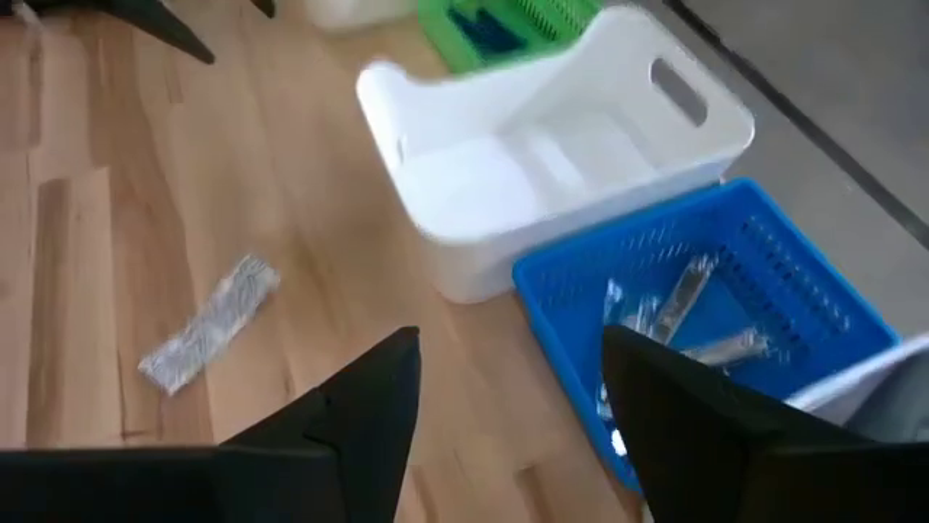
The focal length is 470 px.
<question>where is the sachet relative to the camera? answer as x, y, z in millimetres, using x forward, y left, z up.</question>
<answer>(271, 153, -36)</answer>
